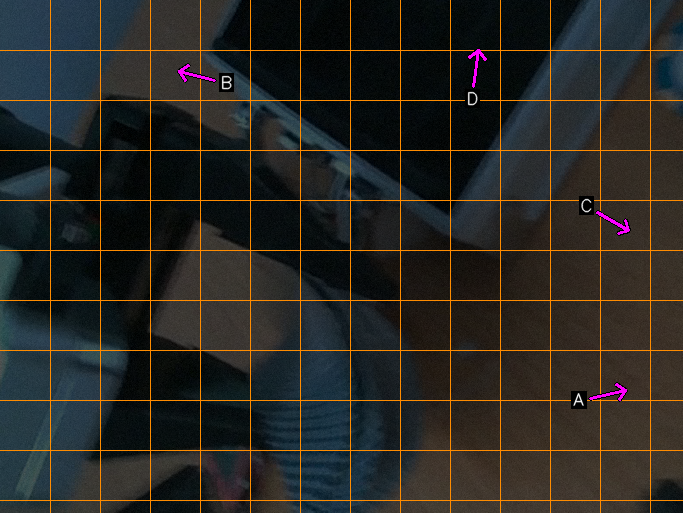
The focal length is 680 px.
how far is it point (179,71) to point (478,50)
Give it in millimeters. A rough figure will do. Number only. 262
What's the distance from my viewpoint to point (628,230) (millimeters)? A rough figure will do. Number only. 190
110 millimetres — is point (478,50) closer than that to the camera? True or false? false
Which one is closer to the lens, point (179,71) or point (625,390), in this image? point (625,390)
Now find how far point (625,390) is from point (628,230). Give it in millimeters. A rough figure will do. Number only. 46
